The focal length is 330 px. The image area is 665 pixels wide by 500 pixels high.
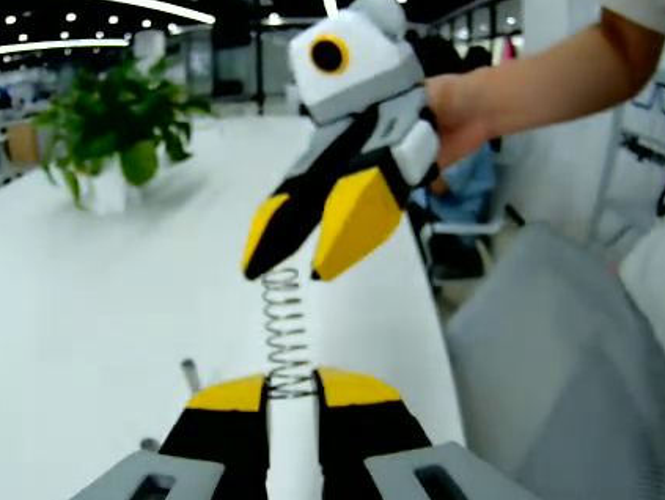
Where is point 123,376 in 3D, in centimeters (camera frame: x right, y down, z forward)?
(-19.6, 12.9, 26.1)

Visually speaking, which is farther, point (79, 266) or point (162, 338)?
point (79, 266)

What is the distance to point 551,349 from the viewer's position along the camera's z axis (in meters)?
0.235

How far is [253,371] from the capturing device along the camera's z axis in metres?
0.297

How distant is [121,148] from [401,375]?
21.63 inches

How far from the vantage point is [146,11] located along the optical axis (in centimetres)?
394.3

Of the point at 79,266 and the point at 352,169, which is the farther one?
the point at 79,266

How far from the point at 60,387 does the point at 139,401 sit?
90 millimetres

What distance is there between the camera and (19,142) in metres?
2.448

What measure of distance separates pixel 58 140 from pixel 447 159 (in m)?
0.678

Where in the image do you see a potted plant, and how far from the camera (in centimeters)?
(118, 123), 45.8 centimeters

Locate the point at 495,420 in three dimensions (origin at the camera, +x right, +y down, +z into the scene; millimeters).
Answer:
(151, 155, 247)

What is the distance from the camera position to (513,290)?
0.296m

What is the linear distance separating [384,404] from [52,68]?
656.0 centimetres

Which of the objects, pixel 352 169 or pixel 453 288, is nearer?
pixel 352 169

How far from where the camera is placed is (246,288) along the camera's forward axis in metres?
0.408

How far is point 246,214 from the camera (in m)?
0.591

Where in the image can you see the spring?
(285,334)

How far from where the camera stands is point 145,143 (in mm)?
500
